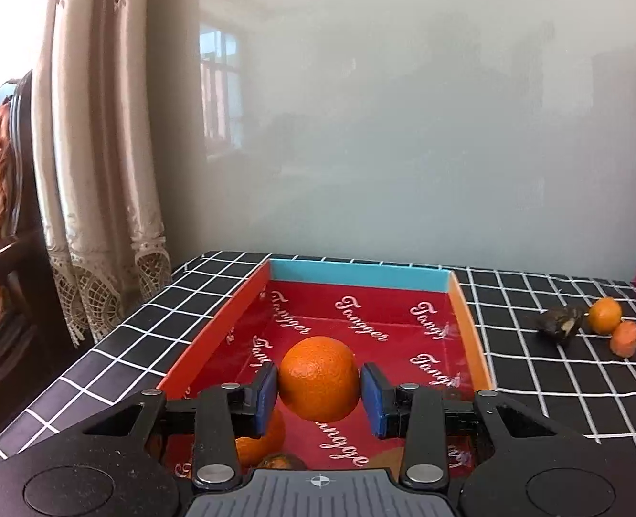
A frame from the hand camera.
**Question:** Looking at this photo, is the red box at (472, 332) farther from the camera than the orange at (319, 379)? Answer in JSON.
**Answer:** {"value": true}

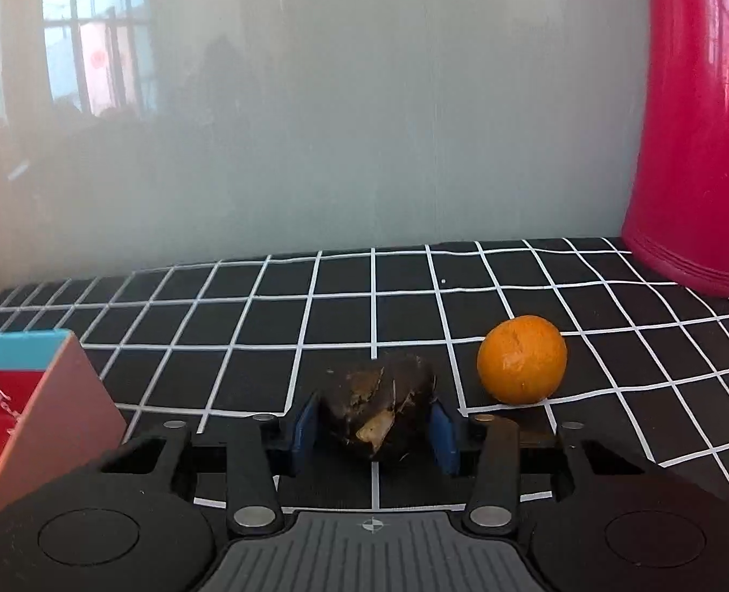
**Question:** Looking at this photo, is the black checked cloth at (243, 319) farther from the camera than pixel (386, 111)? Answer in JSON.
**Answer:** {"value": false}

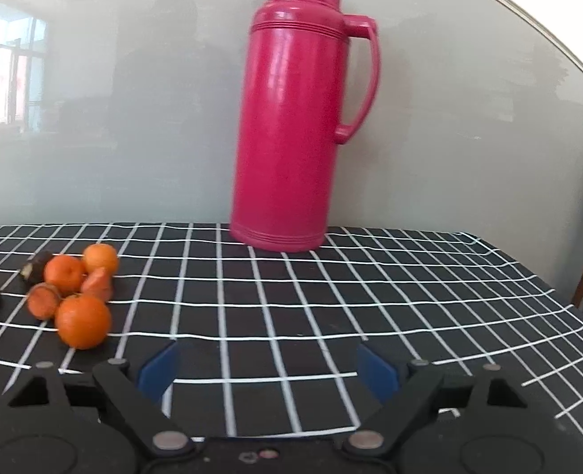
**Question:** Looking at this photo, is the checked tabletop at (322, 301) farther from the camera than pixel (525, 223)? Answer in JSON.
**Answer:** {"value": false}

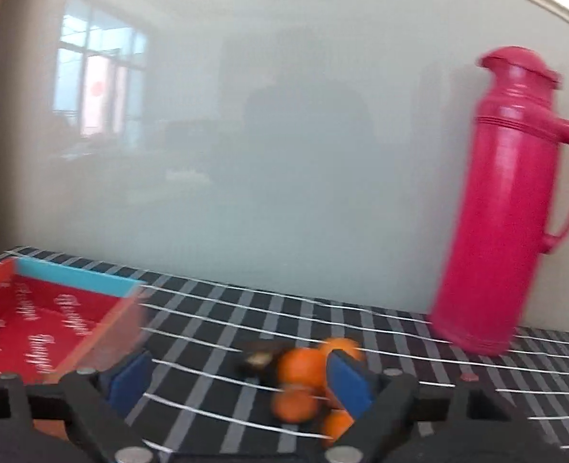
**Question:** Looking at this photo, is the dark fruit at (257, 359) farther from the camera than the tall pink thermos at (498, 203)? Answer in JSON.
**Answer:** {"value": false}

